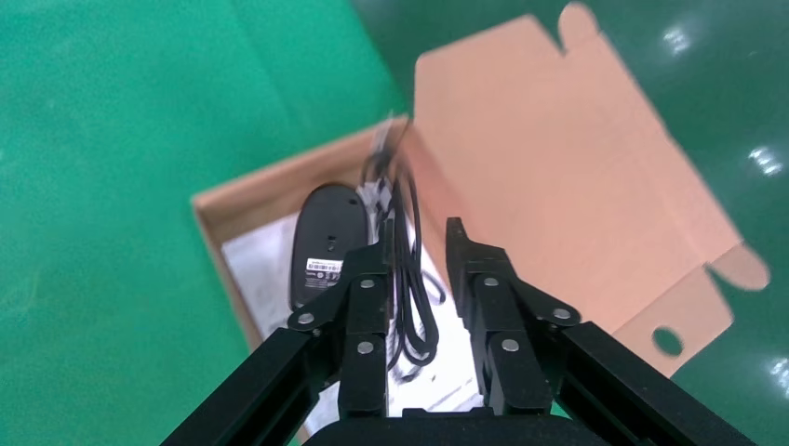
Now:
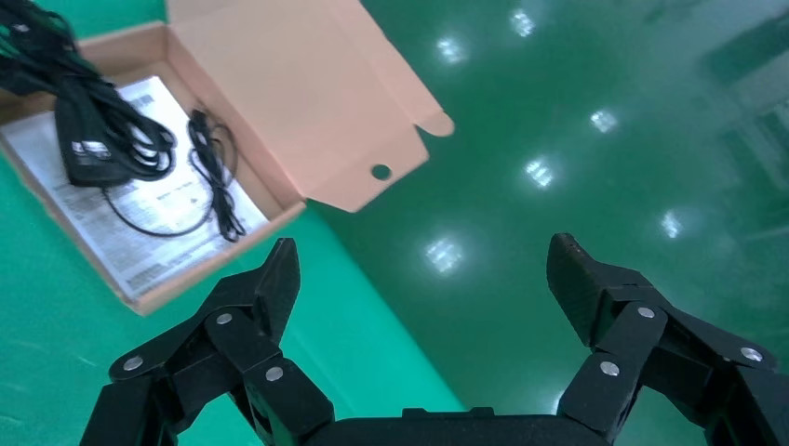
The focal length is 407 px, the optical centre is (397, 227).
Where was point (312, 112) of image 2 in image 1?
[577, 247]
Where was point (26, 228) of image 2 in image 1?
hidden
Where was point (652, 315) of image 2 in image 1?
on the gripper
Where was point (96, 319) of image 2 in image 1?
out of view
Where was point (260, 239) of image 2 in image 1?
hidden
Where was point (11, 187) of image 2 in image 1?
[226, 323]
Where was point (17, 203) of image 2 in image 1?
[229, 346]
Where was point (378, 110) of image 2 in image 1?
[658, 242]
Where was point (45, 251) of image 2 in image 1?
hidden
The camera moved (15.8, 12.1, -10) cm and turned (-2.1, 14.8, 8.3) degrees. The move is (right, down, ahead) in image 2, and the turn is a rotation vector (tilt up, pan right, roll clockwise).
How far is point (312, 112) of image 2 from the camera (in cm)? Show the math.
Match in image 1: (577, 247)
Lens distortion: small
Without the rotation = (577, 247) rotated by (2.1, -14.8, -8.3) degrees = (462, 214)
Disparity in x = 462 − 312 = 150 px
Pixels from centre = 462 − 397 = 65 px
Depth = (focal length × move right − pixels from centre × move ahead) ÷ disparity = (407 × 15.8 − 65 × (-10)) ÷ 150 = (6430.6 − (-650)) ÷ 150 = 7080.6 ÷ 150 = 47.2 cm
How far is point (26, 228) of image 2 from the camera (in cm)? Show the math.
Match in image 1: hidden, so can't triangulate
Estimated depth ≈ 35.7 cm
